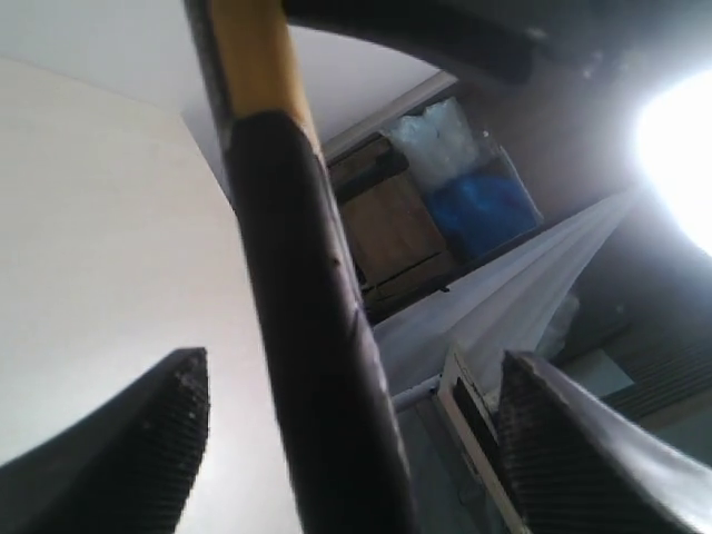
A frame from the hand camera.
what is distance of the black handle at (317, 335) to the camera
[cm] 8.9 cm
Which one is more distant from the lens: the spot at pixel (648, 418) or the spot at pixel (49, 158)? the spot at pixel (648, 418)
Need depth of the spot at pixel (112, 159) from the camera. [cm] 49.6 cm
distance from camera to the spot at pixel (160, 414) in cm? 9.1 cm
